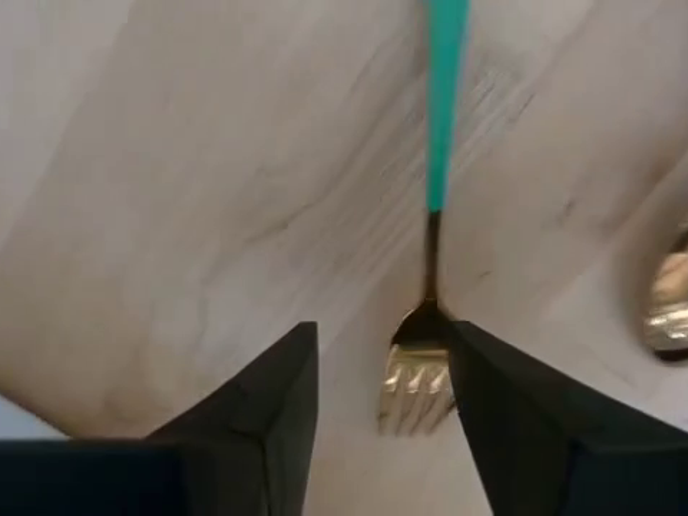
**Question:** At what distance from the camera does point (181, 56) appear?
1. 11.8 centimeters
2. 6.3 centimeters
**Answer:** 1

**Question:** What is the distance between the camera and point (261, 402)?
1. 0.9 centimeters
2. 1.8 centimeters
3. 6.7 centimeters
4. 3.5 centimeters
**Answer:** 3

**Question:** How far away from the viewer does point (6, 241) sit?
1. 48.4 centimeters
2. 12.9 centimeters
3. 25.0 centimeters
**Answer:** 2

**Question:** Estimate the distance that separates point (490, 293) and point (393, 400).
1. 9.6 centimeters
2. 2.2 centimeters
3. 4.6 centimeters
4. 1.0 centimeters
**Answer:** 3

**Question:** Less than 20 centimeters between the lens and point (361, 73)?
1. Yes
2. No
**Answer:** 1

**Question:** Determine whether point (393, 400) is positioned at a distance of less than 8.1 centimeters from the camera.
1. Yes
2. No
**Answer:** 2

